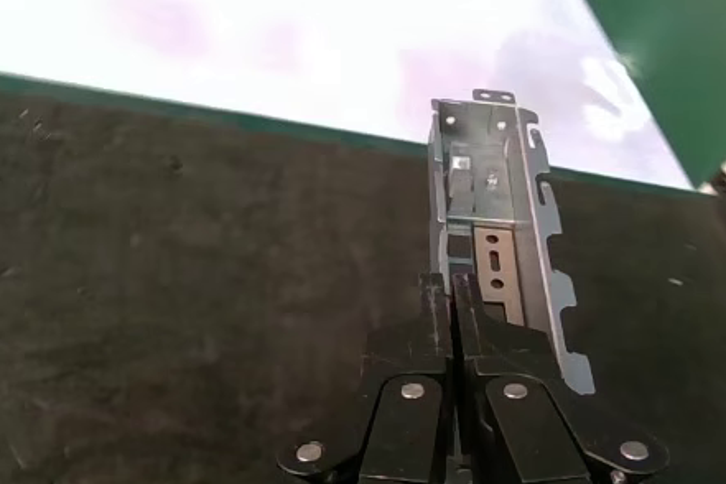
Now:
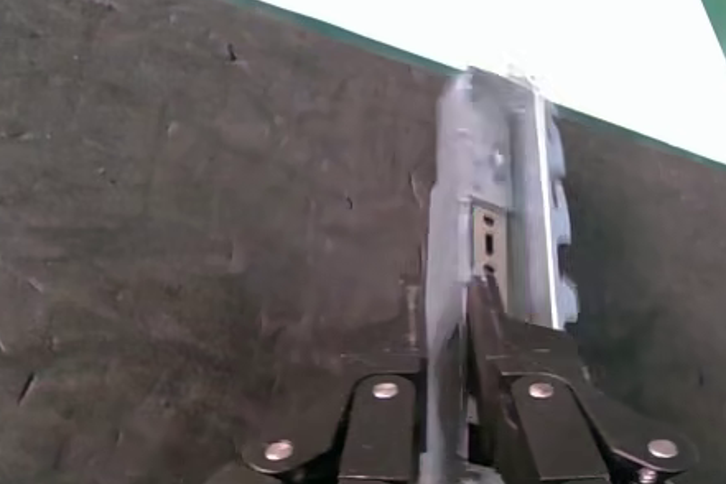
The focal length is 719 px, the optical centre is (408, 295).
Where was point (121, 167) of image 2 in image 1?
[96, 284]
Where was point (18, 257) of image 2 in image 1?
[21, 382]
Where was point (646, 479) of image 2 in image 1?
on the gripper
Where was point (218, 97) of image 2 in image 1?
[170, 205]
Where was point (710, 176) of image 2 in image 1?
[616, 196]
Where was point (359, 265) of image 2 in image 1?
[318, 335]
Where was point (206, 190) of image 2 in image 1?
[174, 291]
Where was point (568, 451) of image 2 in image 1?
on the gripper
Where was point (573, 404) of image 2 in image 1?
on the gripper
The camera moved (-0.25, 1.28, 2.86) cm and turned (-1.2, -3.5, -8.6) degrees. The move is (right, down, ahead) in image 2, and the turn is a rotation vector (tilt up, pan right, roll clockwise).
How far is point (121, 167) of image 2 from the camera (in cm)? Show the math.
Same point in image 1: (96, 284)
Lens distortion: small
Without the rotation = (96, 284) rotated by (1.2, 3.5, 8.6) degrees = (153, 227)
Parallax in y = 227 - 167 = 60 px
Pixels from centre = 227 - 295 = -68 px
Depth = (focal length * move down - pixels from centre * move ahead) / parallax = (719 * 1.28 - (-68) * 2.86) / 60 = (920.32 - (-194.48)) / 60 = 1114.8 / 60 = 18.6 cm
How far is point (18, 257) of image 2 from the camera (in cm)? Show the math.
Same point in image 1: (21, 382)
Lens distortion: small
Without the rotation = (21, 382) rotated by (1.2, 3.5, 8.6) degrees = (69, 311)
Parallax in y = 311 - 257 = 54 px
Pixels from centre = 311 - 295 = 16 px
Depth = (focal length * move down - pixels from centre * move ahead) / parallax = (719 * 1.28 - 16 * 2.86) / 54 = (920.32 - 45.76) / 54 = 874.56 / 54 = 16.2 cm
